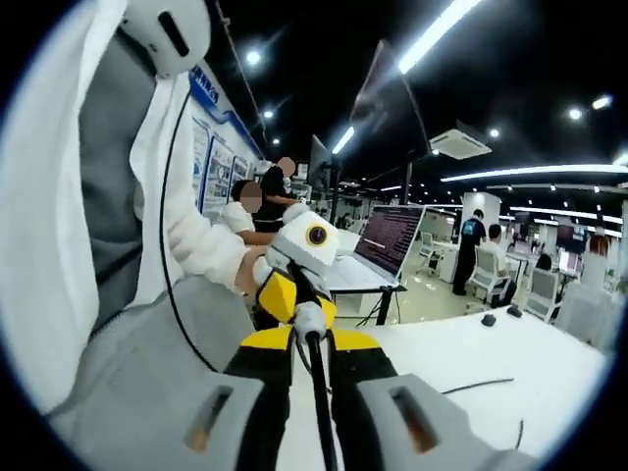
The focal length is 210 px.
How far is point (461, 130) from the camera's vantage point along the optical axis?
6.645 feet

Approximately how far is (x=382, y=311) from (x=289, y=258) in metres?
0.620

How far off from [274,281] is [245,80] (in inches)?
130.47

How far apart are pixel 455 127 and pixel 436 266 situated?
305.4 cm

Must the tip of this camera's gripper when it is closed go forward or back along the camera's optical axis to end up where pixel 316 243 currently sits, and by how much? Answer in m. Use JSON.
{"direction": "forward", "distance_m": 0.128}

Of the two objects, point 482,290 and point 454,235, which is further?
point 454,235

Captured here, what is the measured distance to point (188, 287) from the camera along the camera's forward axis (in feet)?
0.810

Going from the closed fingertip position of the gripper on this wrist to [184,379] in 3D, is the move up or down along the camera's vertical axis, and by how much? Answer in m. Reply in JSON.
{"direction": "down", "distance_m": 0.114}

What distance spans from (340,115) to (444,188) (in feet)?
12.665

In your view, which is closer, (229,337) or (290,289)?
(290,289)

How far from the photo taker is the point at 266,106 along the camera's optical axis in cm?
317.3

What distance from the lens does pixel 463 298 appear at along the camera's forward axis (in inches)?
103.92

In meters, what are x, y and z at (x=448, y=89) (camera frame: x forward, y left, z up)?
(1.644, -1.664, 1.819)

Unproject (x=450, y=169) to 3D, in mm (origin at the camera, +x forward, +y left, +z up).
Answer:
(4176, -3443, 1714)

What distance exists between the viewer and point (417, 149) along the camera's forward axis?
1.388 ft

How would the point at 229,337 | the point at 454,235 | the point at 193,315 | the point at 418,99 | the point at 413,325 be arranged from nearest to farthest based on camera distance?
the point at 193,315
the point at 229,337
the point at 413,325
the point at 418,99
the point at 454,235

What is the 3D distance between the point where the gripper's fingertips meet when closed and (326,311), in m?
0.039

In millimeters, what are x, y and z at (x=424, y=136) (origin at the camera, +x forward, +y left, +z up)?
(381, -251, 228)

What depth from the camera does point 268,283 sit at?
0.166 metres

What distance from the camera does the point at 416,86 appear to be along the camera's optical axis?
185.0 cm

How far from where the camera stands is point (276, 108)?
3.246 metres

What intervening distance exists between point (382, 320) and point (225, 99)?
3.217 meters

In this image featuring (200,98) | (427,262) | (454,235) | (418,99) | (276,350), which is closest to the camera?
(276,350)

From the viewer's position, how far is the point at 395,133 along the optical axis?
50.4cm

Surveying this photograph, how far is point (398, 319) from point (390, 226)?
6.034 ft

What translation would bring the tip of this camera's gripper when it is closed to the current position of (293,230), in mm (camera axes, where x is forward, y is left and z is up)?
(123, 28, 71)

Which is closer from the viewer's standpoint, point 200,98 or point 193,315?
point 193,315
